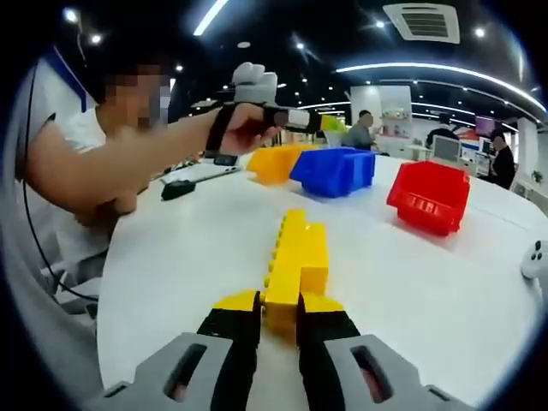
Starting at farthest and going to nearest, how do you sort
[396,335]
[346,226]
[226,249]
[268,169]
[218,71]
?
1. [218,71]
2. [268,169]
3. [346,226]
4. [226,249]
5. [396,335]

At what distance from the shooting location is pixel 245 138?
0.264m

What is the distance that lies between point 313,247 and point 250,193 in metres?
0.260

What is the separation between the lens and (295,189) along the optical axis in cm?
38.2

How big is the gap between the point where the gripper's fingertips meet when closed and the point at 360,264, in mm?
75

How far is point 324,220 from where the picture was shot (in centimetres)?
24.5

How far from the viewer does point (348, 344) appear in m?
0.049

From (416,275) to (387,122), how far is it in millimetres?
4049

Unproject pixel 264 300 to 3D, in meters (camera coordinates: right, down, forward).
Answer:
(-0.008, 0.055, 0.098)

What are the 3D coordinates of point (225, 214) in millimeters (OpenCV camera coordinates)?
(-85, 12, 286)

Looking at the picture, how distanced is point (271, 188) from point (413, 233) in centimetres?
29.7

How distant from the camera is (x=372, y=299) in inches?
4.54

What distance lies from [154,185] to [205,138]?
0.512 meters

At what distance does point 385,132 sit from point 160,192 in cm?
400.4

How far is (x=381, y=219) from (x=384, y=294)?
140 millimetres

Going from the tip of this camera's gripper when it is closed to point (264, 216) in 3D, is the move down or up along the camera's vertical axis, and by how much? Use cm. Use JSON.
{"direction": "up", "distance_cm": 4.2}

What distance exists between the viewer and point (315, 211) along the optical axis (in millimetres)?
271

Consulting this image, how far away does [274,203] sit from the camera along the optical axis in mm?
317

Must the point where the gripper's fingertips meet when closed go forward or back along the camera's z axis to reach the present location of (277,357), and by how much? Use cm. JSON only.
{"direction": "back", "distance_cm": 4.5}

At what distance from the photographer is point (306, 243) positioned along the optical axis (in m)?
0.141

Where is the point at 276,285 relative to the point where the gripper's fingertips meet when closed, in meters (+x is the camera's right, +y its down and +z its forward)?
(-0.012, -0.008, -0.025)

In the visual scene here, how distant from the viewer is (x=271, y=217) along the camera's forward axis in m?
0.267

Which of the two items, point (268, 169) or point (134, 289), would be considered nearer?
point (134, 289)

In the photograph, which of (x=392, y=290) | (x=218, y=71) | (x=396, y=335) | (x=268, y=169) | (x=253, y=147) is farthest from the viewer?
(x=218, y=71)

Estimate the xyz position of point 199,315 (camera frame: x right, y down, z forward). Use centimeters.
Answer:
(-6.0, 8.4, 11.2)

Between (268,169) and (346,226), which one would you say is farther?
(268,169)
